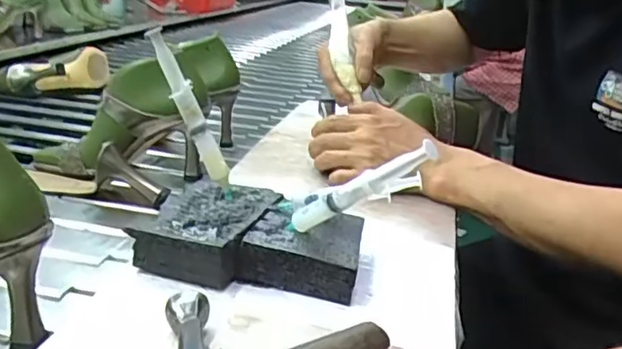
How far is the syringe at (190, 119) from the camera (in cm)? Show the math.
Edge pixels: (151, 29), (227, 193)
True size ≈ 15.3 cm
Apparent size = √((227 - 151)² + (193 - 29)²) = 181 px
Focal length ≈ 620 px
Depth = focal length · true size / apparent size = 620 · 15.3 / 181 = 52.4 cm
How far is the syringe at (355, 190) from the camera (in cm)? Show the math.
Edge pixels: (290, 220), (436, 147)
True size ≈ 11.7 cm
Apparent size = √((436 - 290)² + (220 - 147)²) = 163 px
Depth = focal length · true size / apparent size = 620 · 11.7 / 163 = 44.5 cm
